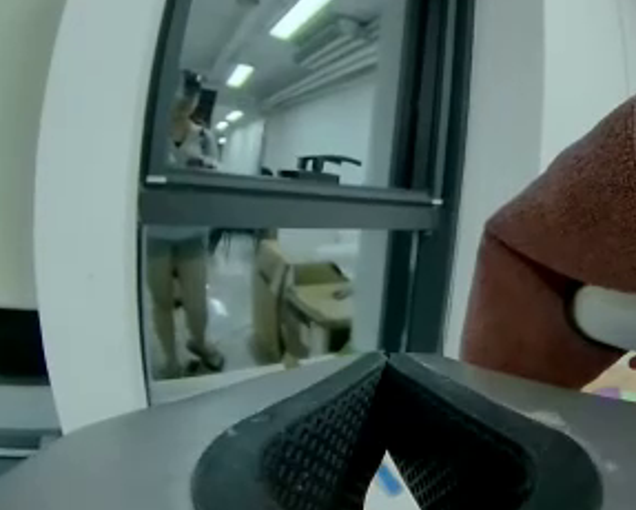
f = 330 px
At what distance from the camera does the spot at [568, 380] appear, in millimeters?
Looks like 106 mm.

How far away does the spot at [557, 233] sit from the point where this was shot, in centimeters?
I'd say 8.6 cm.

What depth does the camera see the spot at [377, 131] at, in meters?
1.163 m or so.

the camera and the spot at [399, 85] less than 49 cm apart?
No.

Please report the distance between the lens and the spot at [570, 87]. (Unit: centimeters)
Approximately 64.9 cm.

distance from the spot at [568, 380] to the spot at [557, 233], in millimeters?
That's roughly 63 mm.

